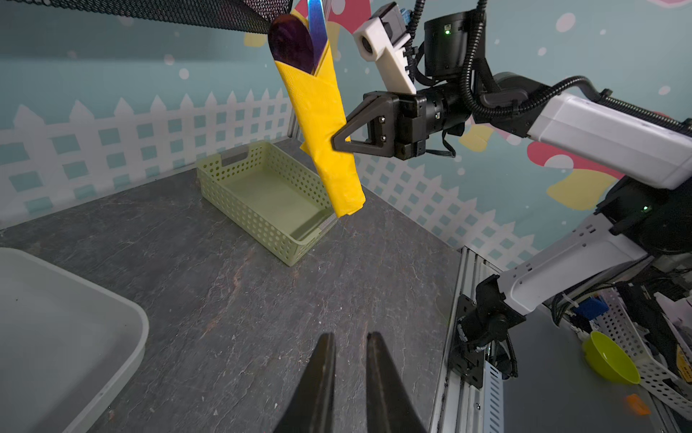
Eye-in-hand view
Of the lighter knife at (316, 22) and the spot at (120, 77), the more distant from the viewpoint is the spot at (120, 77).
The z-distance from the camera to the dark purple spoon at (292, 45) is 9 in.
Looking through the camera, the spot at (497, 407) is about 18 in away.
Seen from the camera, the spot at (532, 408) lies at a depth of 19 in.
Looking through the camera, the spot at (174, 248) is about 18 in away.
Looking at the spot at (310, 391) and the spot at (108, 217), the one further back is the spot at (108, 217).
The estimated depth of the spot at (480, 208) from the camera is 29 in.
